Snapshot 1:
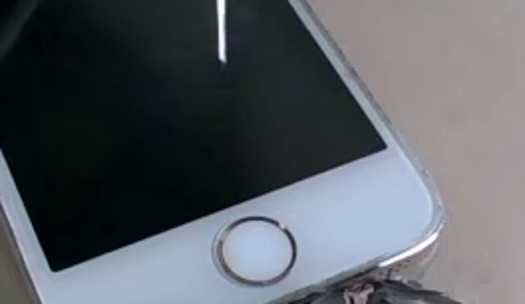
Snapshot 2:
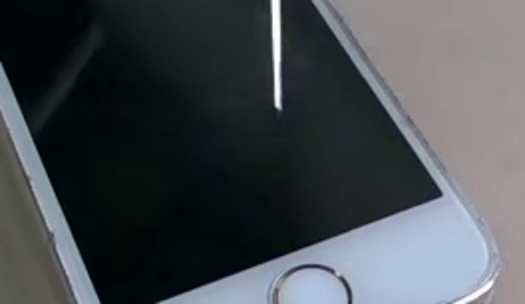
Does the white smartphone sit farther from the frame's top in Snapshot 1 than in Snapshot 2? no
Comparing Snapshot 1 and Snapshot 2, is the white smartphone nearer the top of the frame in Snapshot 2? no
